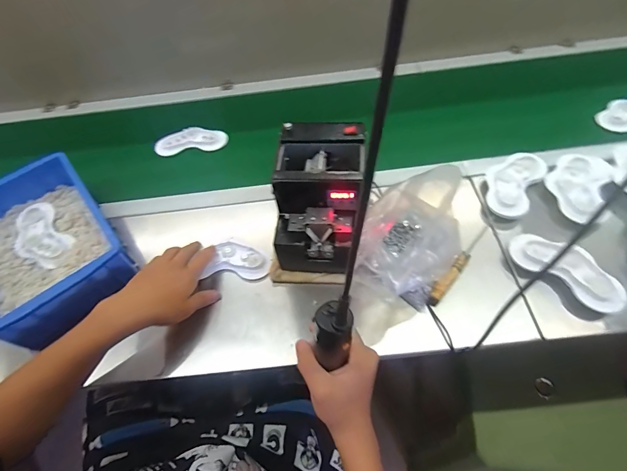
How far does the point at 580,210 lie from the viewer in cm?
56.1

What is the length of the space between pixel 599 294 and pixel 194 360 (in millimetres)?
570

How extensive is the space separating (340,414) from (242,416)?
291mm

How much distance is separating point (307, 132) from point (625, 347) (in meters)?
1.088

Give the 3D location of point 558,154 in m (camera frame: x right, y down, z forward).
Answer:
(0.454, -0.151, 0.647)

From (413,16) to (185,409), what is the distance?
0.938m

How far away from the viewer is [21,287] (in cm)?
56.6

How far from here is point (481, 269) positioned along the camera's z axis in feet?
1.847

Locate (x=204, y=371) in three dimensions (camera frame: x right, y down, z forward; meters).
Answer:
(-0.151, 0.188, 0.484)

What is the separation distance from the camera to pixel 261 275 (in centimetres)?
55.7

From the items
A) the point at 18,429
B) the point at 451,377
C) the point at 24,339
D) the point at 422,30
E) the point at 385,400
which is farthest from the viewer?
the point at 385,400

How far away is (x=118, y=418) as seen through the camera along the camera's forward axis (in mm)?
571

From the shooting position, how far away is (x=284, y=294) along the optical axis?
538mm

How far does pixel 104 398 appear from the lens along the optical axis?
58.7 centimetres

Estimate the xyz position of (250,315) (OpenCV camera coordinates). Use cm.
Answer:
(-9.5, 12.1, 52.6)

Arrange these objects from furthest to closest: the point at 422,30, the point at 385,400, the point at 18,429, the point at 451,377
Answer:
1. the point at 385,400
2. the point at 451,377
3. the point at 422,30
4. the point at 18,429

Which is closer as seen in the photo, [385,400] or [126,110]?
[126,110]

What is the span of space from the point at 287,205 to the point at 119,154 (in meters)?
0.555

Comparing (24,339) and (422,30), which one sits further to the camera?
(422,30)

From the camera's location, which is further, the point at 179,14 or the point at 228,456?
the point at 179,14

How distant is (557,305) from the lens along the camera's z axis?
49.3cm

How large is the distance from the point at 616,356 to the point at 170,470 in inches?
46.26

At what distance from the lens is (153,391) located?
60.2cm
